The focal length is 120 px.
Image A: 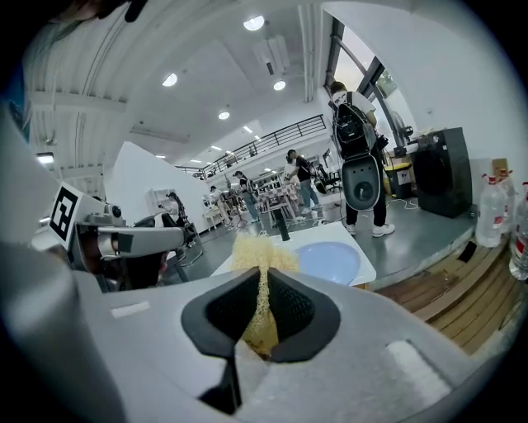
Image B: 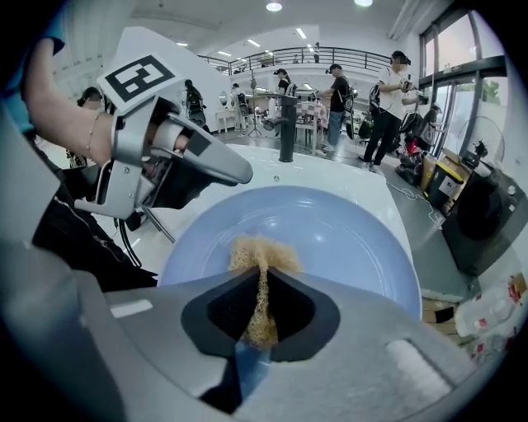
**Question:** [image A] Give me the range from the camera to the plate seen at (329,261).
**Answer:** approximately 0.35 meters

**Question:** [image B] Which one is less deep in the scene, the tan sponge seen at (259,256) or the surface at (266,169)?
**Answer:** the tan sponge seen at (259,256)

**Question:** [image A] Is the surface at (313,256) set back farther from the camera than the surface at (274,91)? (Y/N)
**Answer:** N

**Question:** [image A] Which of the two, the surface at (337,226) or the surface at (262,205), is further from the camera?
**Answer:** the surface at (262,205)

